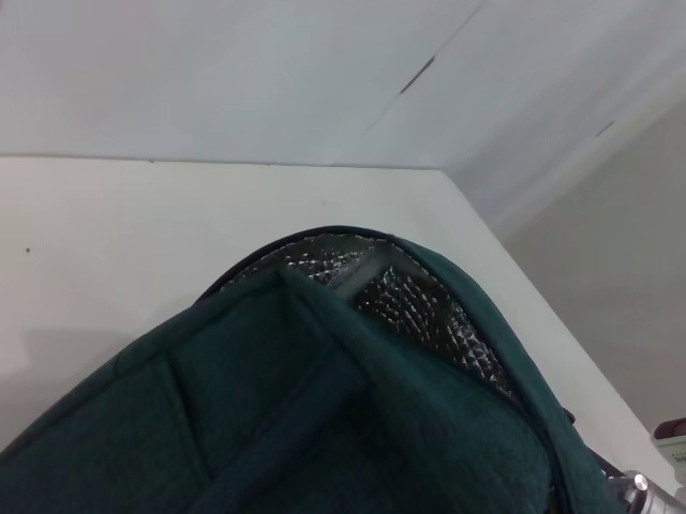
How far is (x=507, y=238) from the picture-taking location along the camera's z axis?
66.52 inches

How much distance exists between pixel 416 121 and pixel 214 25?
0.334 m

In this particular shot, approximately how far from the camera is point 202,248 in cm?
46.2

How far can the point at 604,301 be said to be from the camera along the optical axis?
158.0 cm

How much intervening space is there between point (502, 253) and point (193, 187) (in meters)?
0.470

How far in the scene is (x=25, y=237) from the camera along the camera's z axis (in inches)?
14.51

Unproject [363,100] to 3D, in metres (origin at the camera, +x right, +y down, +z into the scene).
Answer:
(0.025, -0.143, 0.581)

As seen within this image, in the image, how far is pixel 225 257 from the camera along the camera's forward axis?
18.70 inches

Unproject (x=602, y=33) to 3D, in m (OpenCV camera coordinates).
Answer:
(0.313, -0.266, 0.774)

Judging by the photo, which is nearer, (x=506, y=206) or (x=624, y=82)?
(x=624, y=82)

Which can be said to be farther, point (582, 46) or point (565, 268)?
point (565, 268)

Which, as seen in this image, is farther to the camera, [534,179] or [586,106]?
[534,179]

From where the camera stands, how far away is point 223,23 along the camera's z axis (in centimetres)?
39.6

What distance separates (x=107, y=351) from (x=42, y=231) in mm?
82

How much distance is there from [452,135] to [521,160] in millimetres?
331

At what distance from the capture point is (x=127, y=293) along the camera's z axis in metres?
0.393

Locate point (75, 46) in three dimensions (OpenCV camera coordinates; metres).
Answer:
(-0.138, -0.113, 0.349)

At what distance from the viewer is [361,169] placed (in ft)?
2.337

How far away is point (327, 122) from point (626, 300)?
1.212 meters

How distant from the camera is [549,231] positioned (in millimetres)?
1638

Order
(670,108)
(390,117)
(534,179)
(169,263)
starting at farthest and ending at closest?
(670,108), (534,179), (390,117), (169,263)

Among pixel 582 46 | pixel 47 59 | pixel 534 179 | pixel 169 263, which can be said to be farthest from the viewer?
pixel 534 179

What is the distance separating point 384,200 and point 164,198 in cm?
29.7
